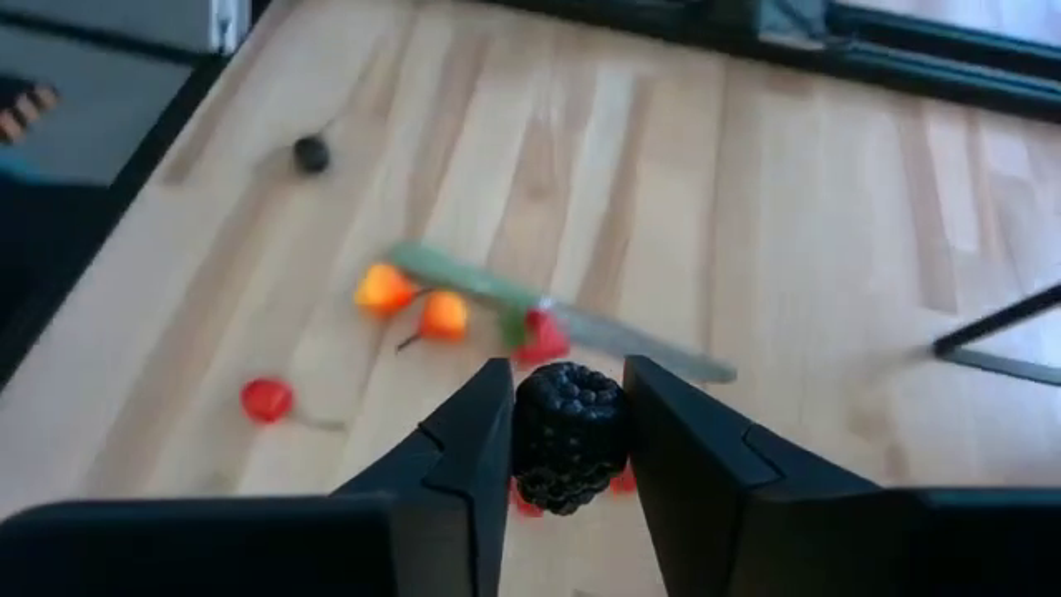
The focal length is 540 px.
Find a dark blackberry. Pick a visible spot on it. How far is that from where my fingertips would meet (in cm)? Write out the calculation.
Where the fingertips would meet: at (580, 389), depth ≈ 10.9 cm
Dark blackberry: at (569, 435), depth ≈ 9.4 cm
Forward = object depth − fingertip depth = 9.4 − 10.9 = -1.5 cm
Right of the fingertips ≈ -0.3 cm
Down from the fingertips ≈ 0.5 cm
Total distance = √(forward² + right² + down²) = √((-1.5)² + (-0.3)² + 0.5²) = 1.6 cm
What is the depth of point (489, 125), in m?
0.392
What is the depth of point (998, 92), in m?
0.428
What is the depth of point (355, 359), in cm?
30.8
